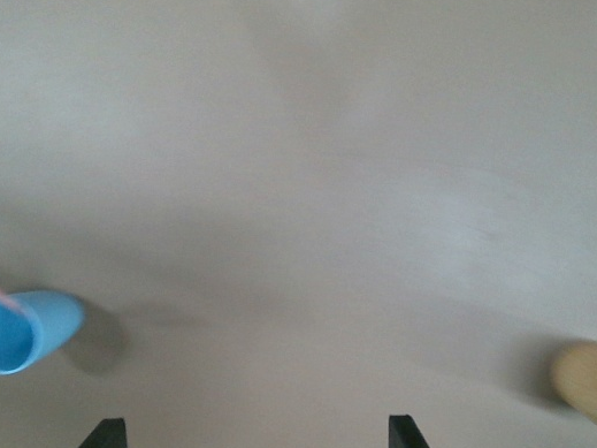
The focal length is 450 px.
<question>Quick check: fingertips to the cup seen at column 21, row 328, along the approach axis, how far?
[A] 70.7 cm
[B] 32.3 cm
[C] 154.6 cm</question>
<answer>B</answer>
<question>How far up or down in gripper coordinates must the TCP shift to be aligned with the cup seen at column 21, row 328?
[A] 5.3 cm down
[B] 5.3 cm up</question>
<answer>A</answer>
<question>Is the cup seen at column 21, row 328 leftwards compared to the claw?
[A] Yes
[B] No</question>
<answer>A</answer>
